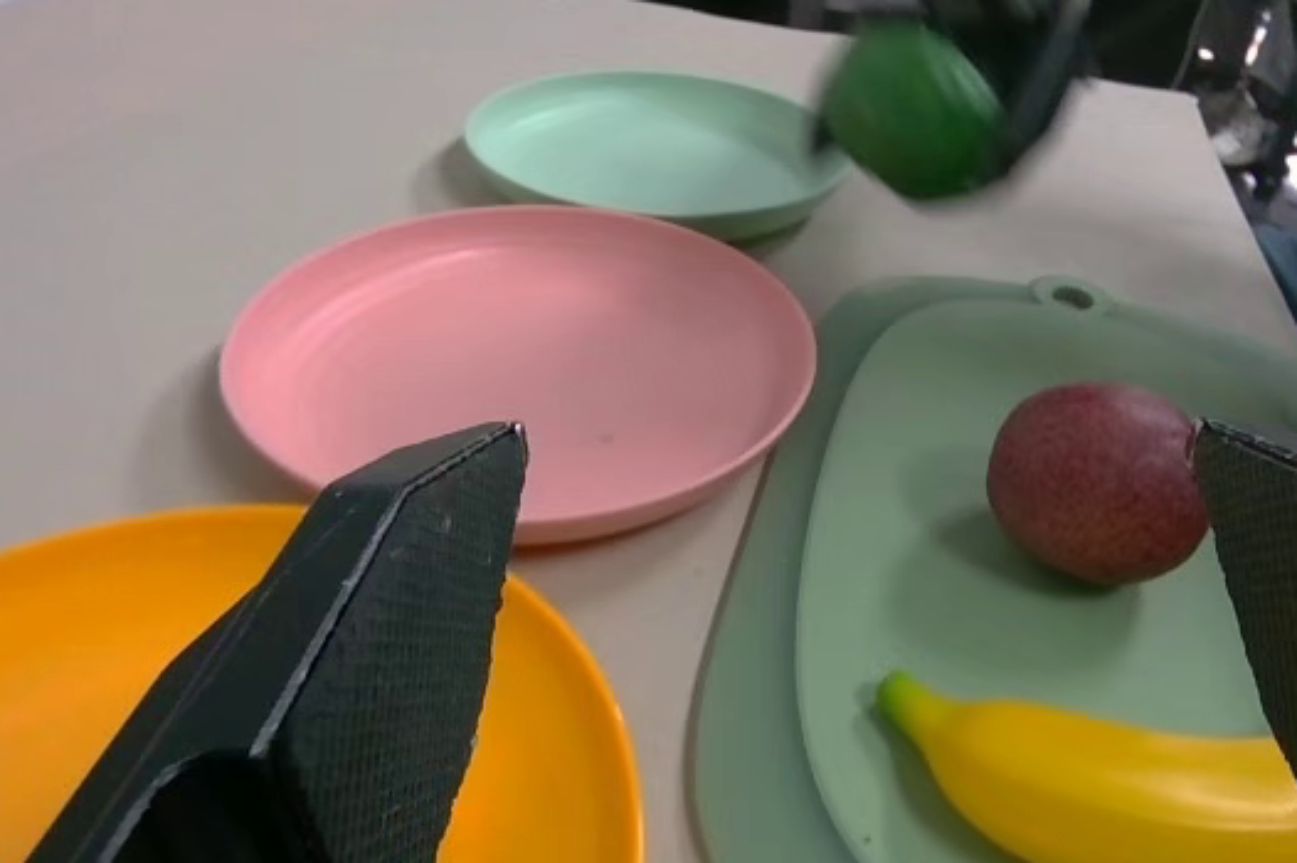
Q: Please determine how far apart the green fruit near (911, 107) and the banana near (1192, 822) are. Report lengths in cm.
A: 21.6 cm.
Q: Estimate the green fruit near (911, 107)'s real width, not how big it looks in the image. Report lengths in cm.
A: 6.1 cm.
